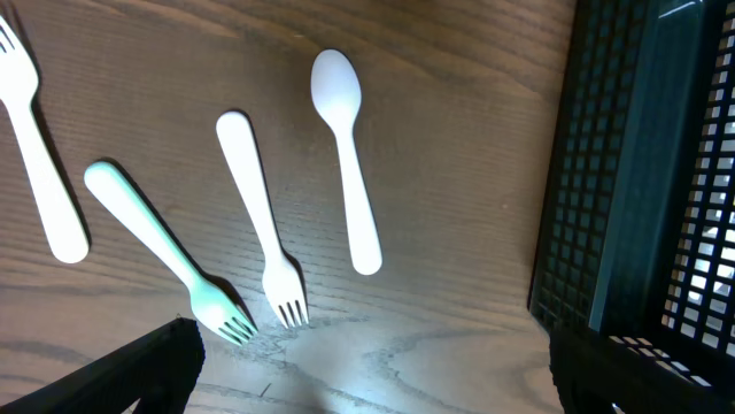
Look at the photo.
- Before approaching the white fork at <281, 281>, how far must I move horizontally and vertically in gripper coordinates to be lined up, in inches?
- left by 2.5 inches, down by 3.7 inches
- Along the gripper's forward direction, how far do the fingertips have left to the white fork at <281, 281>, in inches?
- approx. 5.9 inches
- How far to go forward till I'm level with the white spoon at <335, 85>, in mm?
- approx. 196 millimeters
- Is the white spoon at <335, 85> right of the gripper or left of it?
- left
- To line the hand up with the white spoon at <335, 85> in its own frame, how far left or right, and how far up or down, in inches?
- left by 0.9 inches, up by 1.4 inches
